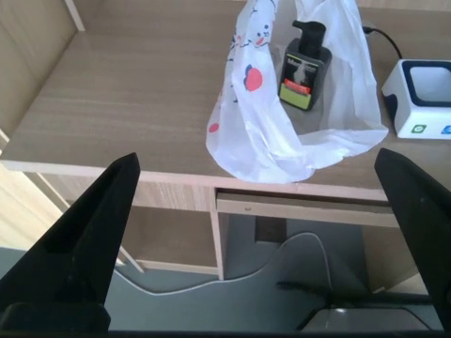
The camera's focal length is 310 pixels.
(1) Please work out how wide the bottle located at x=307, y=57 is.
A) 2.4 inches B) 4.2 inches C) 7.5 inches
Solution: A
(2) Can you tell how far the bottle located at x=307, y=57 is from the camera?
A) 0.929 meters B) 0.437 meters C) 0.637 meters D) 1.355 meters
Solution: B
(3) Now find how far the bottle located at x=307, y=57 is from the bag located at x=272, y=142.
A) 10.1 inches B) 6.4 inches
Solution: B
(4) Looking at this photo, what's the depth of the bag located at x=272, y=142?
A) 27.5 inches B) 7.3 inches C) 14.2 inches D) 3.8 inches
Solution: C
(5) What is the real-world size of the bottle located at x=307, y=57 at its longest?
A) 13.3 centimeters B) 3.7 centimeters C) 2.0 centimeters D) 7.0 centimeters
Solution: A
